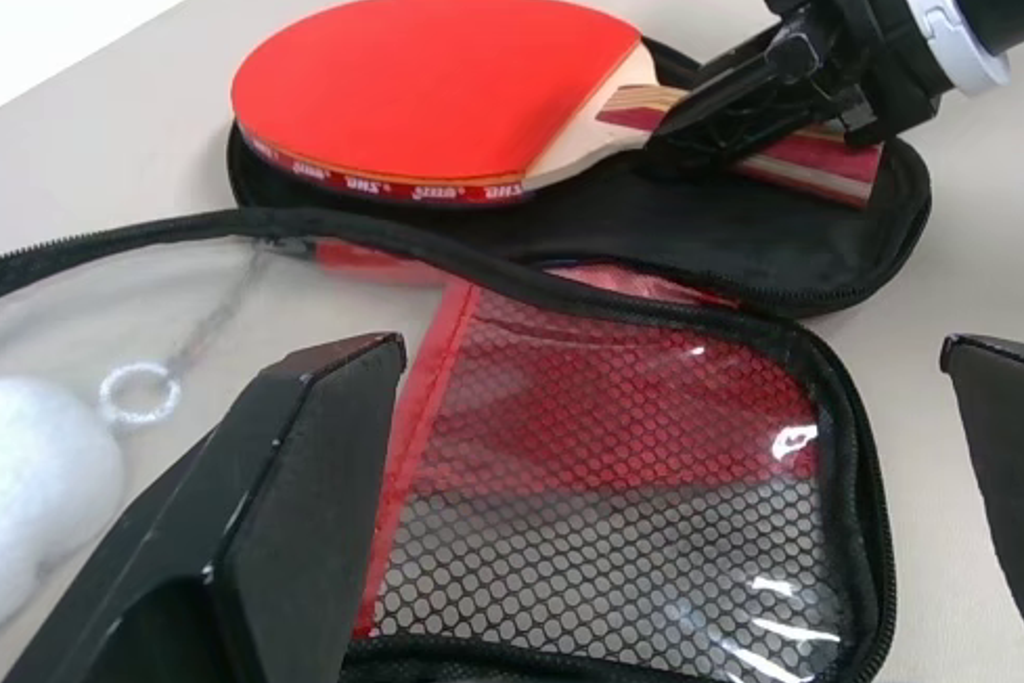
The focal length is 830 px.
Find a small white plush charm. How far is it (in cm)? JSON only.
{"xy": [30, 459], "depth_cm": 20.2}
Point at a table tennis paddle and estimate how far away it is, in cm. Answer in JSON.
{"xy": [426, 97], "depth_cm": 30.4}
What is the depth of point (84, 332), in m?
0.265
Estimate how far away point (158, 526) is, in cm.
6.2
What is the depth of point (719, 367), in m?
0.232
